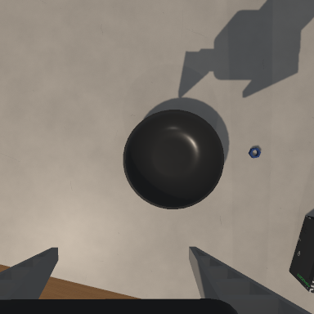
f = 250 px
Operator: From where this photo was taken, how far away is the bowl at 173,159?
1. 27.6 in
2. 14.0 in
Robot: 2.
Operator: From where this photo was taken, how far away is the nut at 257,152?
1. 9.9 in
2. 14.1 in
Robot: 2.
Operator: From where this photo was taken, how far away is the spot at 88,88?
1. 1.9 in
2. 3.6 in
3. 13.6 in
4. 7.0 in
Robot: 3.
Operator: From where this photo was taken, how far away is the spot at 252,94?
1. 28.6 in
2. 58.7 in
3. 120.6 in
4. 13.9 in
Robot: 4.
Operator: From where this photo was taken, how far away is the spot at 19,153?
1. 13.9 in
2. 20.5 in
3. 9.5 in
4. 30.1 in
Robot: 1.
Operator: From where this photo was taken, how far away is the spot at 65,272?
1. 6.9 in
2. 14.8 in
3. 10.1 in
Robot: 2.
